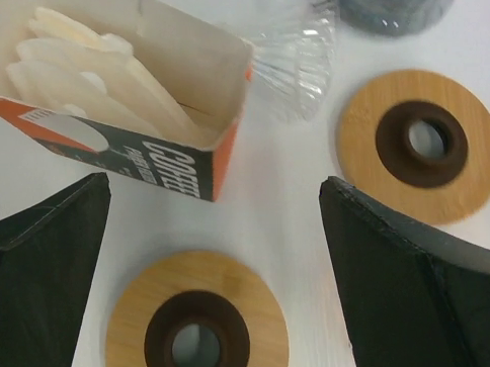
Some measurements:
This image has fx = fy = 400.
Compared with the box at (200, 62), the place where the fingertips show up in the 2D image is lower.
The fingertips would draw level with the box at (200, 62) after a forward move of 9 centimeters.
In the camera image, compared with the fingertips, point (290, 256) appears lower.
